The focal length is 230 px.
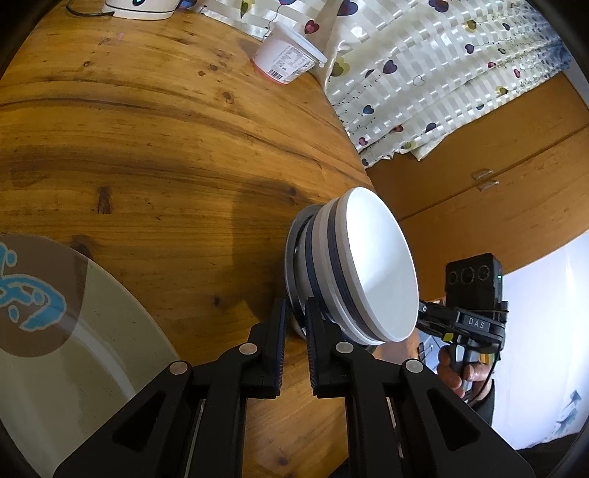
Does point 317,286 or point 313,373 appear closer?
point 313,373

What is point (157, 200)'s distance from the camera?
125 mm

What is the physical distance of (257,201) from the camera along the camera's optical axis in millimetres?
189

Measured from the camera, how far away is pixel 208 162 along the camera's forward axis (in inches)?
6.51

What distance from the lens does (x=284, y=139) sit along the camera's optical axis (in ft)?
0.845

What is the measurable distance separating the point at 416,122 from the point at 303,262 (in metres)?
0.954

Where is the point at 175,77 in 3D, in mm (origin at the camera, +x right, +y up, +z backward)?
(-123, 177, -163)

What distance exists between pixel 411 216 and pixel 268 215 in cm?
93.6

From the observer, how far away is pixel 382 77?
62.2 centimetres

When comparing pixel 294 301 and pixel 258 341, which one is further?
pixel 294 301

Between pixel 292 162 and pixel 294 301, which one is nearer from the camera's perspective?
pixel 294 301

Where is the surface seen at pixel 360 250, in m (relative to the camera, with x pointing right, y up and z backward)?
(0.037, -0.002, -0.120)

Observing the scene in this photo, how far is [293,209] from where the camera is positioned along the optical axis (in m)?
0.220

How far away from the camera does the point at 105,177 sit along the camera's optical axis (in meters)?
0.101

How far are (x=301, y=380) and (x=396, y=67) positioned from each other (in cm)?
94.6

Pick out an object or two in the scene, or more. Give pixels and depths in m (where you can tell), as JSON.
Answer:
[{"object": "wooden cabinet", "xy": [496, 183]}, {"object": "heart-patterned cloth", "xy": [423, 74], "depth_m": 0.563}, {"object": "round wooden table", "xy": [165, 146], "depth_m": 0.140}, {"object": "white plastic tub", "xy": [287, 55], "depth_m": 0.263}]

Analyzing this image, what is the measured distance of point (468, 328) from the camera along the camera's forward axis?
0.500 ft

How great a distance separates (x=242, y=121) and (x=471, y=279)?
1.076 ft
